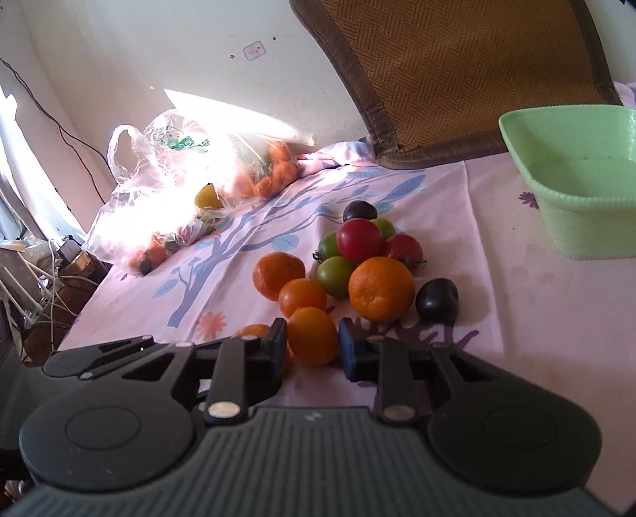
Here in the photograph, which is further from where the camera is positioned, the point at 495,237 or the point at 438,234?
the point at 438,234

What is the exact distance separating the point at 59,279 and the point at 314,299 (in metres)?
0.774

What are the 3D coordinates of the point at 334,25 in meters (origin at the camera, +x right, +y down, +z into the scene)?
(0.030, -0.301, 0.302)

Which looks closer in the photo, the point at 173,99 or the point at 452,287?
the point at 452,287

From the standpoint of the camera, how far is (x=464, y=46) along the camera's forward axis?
0.260 m

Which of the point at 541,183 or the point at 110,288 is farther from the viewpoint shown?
the point at 110,288

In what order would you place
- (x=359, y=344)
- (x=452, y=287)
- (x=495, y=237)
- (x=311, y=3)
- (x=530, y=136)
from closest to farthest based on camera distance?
(x=359, y=344), (x=452, y=287), (x=495, y=237), (x=530, y=136), (x=311, y=3)

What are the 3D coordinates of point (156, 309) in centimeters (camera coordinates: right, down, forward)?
(-18.4, 6.3, 31.2)

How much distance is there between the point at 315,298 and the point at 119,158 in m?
0.418

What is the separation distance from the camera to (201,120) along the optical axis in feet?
1.441

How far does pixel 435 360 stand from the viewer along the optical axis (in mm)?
79

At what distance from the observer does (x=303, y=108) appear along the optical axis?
0.417m

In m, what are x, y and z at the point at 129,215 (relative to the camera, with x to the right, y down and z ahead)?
(-0.318, -0.070, 0.444)

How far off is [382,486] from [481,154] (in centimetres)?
33.2

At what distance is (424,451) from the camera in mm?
44

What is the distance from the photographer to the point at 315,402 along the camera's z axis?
14.5 cm

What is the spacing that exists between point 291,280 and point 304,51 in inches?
13.36

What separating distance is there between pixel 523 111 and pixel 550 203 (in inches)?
6.04

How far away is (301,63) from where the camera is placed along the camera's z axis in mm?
365

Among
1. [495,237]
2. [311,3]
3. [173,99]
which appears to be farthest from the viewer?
[173,99]

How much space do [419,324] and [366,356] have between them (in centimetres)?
7.7

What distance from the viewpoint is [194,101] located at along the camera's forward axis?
1.470 ft

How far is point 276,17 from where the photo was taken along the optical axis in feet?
1.042
